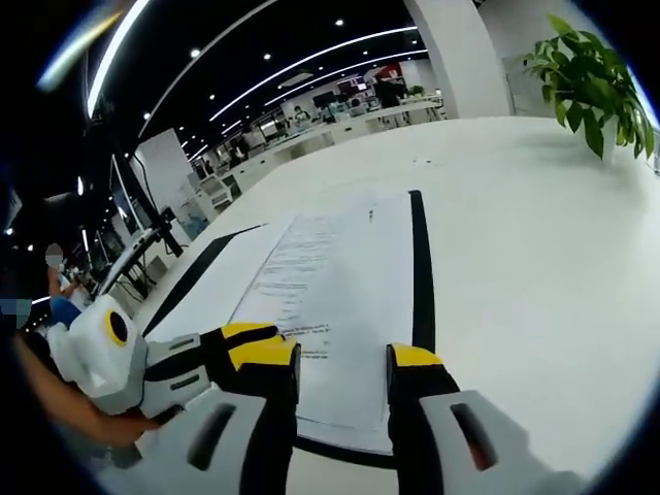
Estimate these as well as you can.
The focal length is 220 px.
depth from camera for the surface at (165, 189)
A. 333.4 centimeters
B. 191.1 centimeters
A
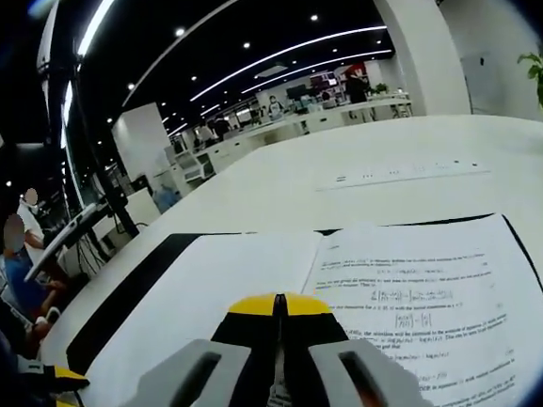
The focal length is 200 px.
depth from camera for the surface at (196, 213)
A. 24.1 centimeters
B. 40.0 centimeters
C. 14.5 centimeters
B
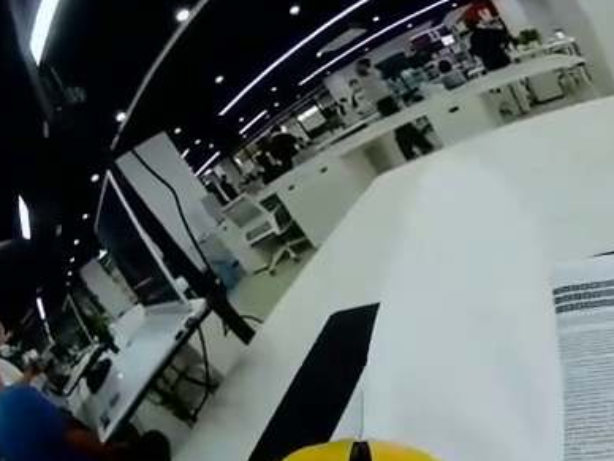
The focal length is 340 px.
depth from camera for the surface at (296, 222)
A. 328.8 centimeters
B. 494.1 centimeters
A
